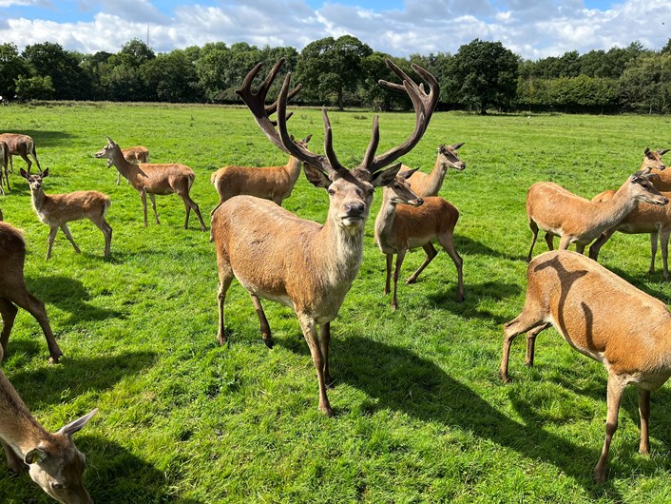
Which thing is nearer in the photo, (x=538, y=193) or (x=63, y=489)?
(x=63, y=489)

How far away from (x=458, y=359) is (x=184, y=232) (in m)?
6.72

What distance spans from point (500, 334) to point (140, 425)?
4550 mm

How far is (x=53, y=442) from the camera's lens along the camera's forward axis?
2.74 meters

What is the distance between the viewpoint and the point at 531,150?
21.2m

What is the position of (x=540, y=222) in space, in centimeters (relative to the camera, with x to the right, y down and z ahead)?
(384, -56, 772)

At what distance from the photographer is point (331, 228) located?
12.7 ft

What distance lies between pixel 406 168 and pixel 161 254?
5.99 m

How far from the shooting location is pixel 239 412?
13.7 ft

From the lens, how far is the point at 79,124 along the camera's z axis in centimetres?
2698

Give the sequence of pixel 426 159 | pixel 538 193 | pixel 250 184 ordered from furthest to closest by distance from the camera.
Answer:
pixel 426 159
pixel 250 184
pixel 538 193

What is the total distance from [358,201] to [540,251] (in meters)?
6.76

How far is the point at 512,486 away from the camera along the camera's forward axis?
3461 millimetres

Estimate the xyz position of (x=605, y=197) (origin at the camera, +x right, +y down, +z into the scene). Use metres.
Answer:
(5.15, -1.04, 7.84)

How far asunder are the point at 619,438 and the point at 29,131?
2804 cm

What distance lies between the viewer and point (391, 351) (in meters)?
5.25

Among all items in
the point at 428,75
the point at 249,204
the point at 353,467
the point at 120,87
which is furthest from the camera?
the point at 120,87

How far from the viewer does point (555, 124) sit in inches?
1508

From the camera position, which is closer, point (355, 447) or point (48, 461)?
point (48, 461)

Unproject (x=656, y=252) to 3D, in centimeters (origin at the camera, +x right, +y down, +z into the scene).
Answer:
(636, 1, 816)

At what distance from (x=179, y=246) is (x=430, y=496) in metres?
6.77

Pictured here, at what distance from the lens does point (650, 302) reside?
3.79 meters

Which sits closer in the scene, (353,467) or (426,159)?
(353,467)
